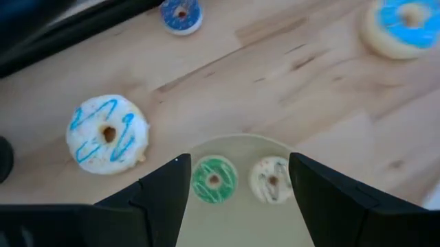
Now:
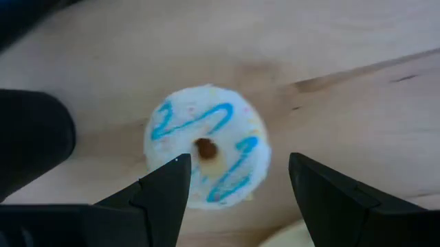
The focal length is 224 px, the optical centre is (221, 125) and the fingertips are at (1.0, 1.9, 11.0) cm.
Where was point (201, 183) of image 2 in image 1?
[106, 151]
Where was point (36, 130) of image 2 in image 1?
out of view
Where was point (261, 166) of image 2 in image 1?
[140, 129]
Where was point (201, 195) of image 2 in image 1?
[106, 158]
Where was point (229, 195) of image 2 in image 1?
[124, 153]
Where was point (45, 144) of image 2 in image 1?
out of view
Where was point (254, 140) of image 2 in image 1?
[131, 115]
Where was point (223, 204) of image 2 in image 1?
[122, 161]
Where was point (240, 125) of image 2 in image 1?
[122, 108]
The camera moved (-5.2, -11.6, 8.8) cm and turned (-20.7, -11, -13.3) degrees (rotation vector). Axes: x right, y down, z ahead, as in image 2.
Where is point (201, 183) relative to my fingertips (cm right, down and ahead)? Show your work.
Match in image 1: (106, 151)
Lens distortion: small
Without the rotation = (106, 151) rotated by (20.7, 11, 13.3) degrees = (159, 49)
Shift in y = 49 - 183 = -134 px
Pixels from centre = 49 - 125 = -76 px
Depth = (focal length · move down - pixels from centre · move ahead) / shift = (224 · (-11.6) - (-76) · 8.8) / (-134) = (-2598.4 - (-668.8)) / (-134) = -1929.6 / (-134) = 14.4 cm
Right of the camera = (x - centre x) · depth / focal length = (201 - 221) · 14.4 / 224 = -1.3 cm
Down from the camera = (y - centre y) · depth / focal length = (183 - 125) · 14.4 / 224 = 3.7 cm
Offset = (right, down, depth) - fingertips = (-1.3, 3.7, 14.4) - (1.0, 1.9, 11.0) = (-2.3, 1.8, 3.4) cm
Between the fingers? no
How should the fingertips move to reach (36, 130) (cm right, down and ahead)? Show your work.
Match in image 1: out of view, so can't triangulate
Depth by eye ≈ 15.6 cm
Right of the camera ≈ -13.1 cm
Down from the camera ≈ 0.4 cm
Offset = (right, down, depth) - fingertips = (-13.1, 0.4, 15.6) - (1.0, 1.9, 11.0) = (-14.1, -1.5, 4.6) cm
Between the fingers? no
